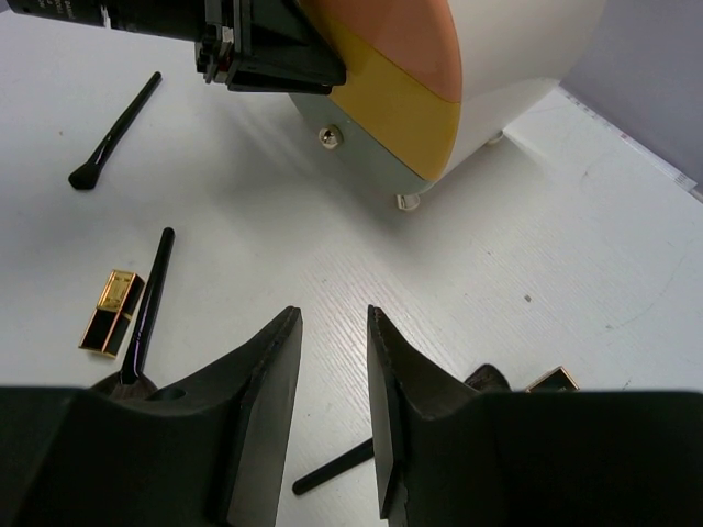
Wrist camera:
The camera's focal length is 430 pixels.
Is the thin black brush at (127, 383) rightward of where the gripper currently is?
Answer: no
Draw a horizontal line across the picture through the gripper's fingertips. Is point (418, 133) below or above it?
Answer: above
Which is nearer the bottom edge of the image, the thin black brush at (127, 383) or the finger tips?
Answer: the thin black brush at (127, 383)
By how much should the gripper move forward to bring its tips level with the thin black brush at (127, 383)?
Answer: ~69 millimetres
